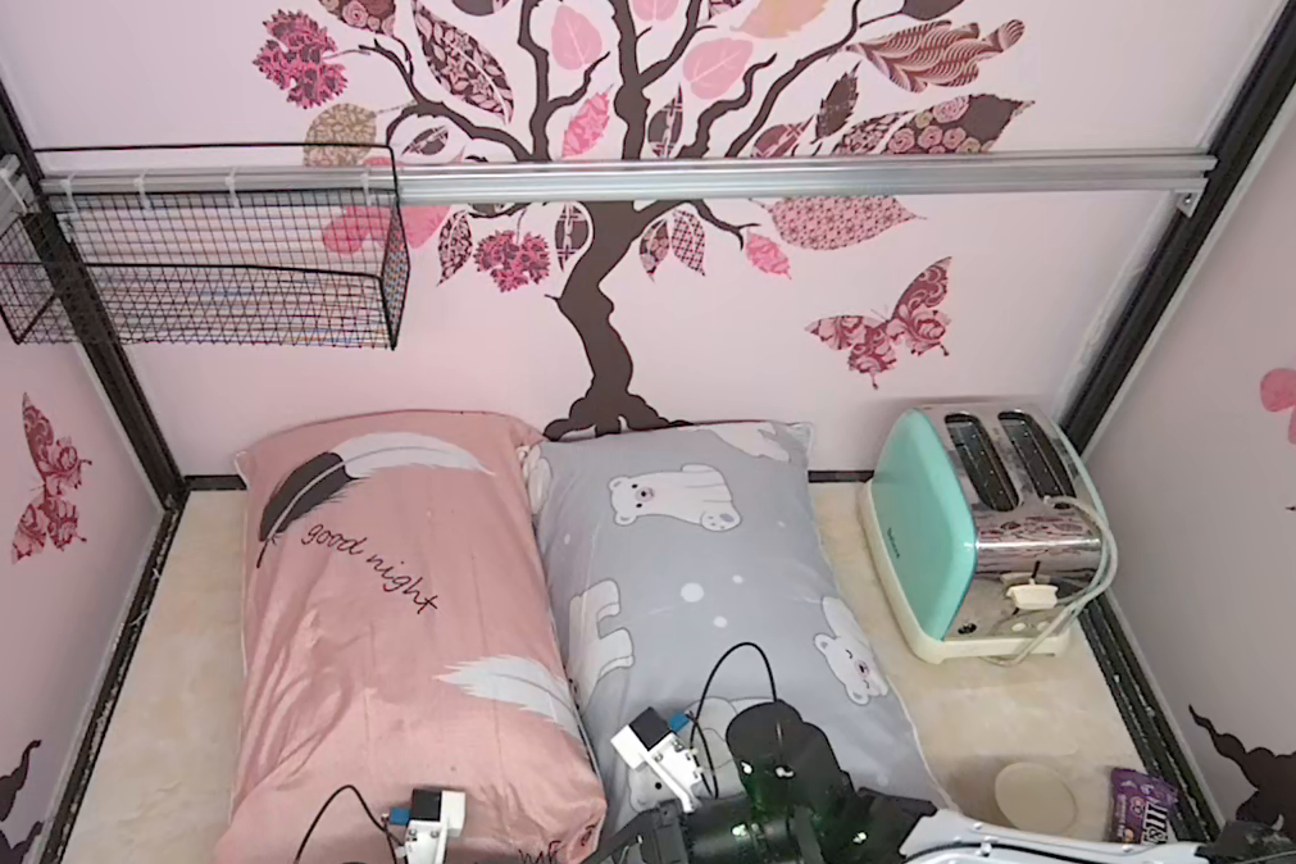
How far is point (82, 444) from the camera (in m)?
1.064
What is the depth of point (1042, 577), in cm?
95.7
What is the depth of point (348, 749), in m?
0.840
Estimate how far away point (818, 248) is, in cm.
104.8
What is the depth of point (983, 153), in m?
0.961
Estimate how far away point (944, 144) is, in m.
0.952
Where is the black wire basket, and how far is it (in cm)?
(216, 254), 97.8 cm
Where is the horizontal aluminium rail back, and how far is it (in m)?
(236, 178), 0.927 m
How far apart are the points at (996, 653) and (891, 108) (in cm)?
58.4
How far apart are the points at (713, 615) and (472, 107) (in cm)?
55.0
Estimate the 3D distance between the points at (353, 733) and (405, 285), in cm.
46.7
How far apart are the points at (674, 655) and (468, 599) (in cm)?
21.2
